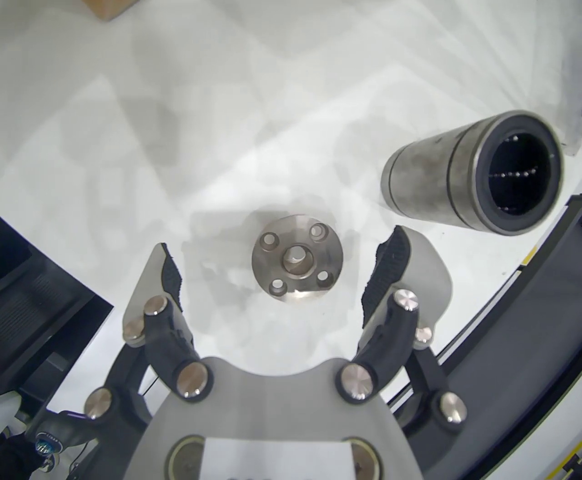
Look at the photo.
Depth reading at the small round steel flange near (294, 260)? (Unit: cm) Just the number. 12.0
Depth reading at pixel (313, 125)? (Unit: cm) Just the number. 14.2
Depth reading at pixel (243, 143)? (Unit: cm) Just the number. 14.3
